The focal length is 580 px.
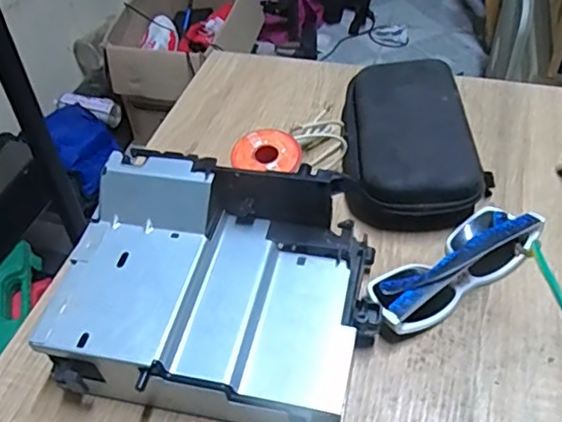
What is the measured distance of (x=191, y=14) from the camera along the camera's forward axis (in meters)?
1.651

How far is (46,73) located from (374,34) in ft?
3.371

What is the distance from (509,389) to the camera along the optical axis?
0.365 metres

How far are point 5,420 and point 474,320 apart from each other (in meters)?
0.314

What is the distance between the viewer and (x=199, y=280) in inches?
14.55

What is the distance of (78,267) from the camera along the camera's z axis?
0.373m

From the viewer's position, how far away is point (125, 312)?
0.349 metres

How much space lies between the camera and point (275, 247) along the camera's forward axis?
1.304 feet

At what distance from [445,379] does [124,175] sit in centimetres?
25.0

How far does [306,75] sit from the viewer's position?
60.6cm

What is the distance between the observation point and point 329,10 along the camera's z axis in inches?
78.53

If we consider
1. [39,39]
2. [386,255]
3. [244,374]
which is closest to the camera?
[244,374]

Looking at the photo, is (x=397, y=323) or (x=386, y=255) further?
(x=386, y=255)

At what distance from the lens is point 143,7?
1.611 metres

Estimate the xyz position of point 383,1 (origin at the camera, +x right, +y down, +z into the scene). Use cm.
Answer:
(36.3, -73.9, 205.5)

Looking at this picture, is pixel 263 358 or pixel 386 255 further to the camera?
pixel 386 255

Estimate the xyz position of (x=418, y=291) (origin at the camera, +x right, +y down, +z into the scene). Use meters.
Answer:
(0.090, 0.053, 0.381)

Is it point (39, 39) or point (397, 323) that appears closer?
point (397, 323)

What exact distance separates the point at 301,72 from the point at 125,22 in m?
1.103

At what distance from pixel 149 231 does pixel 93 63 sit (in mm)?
1475

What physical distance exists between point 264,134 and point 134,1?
4.250 ft

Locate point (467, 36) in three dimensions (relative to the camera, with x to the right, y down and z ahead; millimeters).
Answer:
(613, -572, 1913)

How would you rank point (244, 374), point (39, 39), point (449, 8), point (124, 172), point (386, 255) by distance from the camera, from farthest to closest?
1. point (449, 8)
2. point (39, 39)
3. point (386, 255)
4. point (124, 172)
5. point (244, 374)
